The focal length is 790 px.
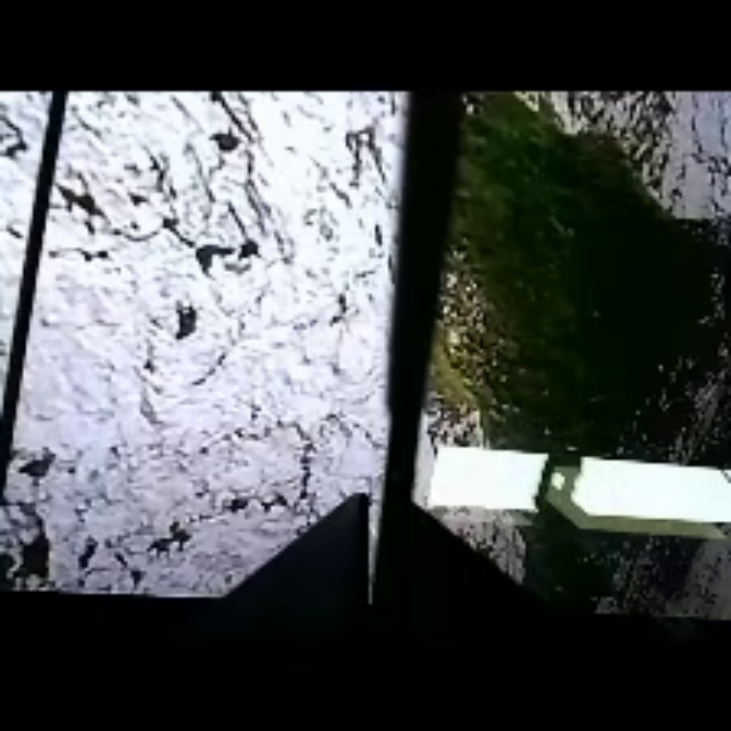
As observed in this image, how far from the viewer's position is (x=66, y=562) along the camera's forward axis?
0.275 m

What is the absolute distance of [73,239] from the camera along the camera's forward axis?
244 millimetres

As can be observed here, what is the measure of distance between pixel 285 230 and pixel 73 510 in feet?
0.396

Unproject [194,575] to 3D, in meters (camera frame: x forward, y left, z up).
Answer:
(0.286, 0.054, -0.072)

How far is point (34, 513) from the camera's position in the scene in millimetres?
267

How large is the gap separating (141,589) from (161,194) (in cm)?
14.0

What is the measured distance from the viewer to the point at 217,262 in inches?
10.05

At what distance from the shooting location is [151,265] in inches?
9.90

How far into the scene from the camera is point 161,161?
0.243 metres

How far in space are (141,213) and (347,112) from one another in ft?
0.238

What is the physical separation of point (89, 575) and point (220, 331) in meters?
0.100

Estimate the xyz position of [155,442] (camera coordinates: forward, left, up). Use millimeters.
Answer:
(269, 64, -21)

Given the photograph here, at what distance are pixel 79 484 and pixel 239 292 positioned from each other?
8.6cm

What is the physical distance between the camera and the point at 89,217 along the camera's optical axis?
244 mm

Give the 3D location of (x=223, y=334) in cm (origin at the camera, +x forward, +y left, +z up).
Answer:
(26.3, 4.0, 1.5)

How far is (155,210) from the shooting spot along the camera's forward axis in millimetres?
247

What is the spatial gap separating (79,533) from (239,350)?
0.085m

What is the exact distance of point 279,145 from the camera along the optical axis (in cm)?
24.9
